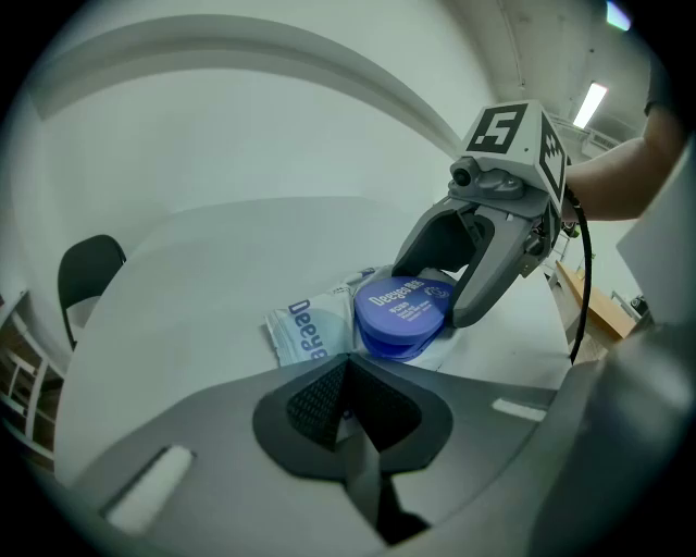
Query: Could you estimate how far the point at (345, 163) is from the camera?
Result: Approx. 785 mm
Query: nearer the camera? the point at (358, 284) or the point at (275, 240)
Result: The point at (358, 284)
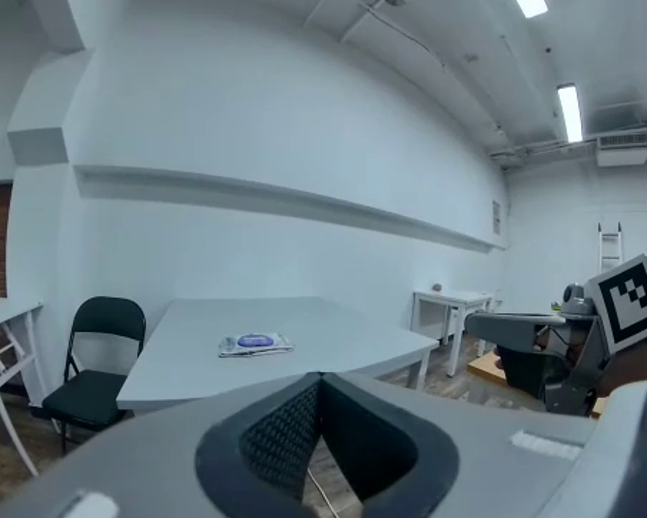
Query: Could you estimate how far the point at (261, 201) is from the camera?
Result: Approx. 1323 mm
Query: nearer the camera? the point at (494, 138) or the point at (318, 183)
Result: The point at (318, 183)
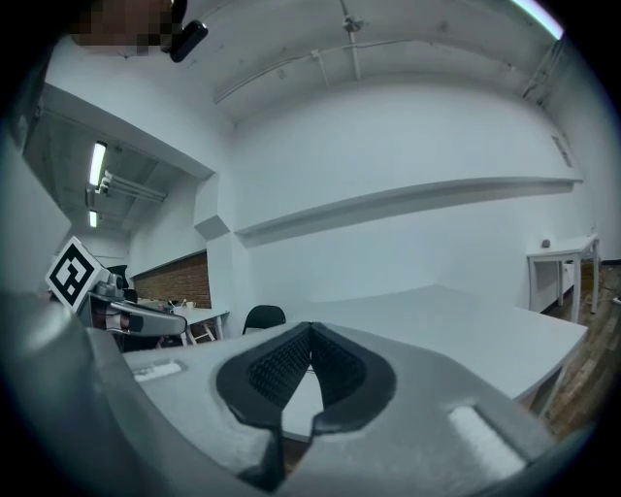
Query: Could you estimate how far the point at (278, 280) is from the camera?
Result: Approx. 1214 mm
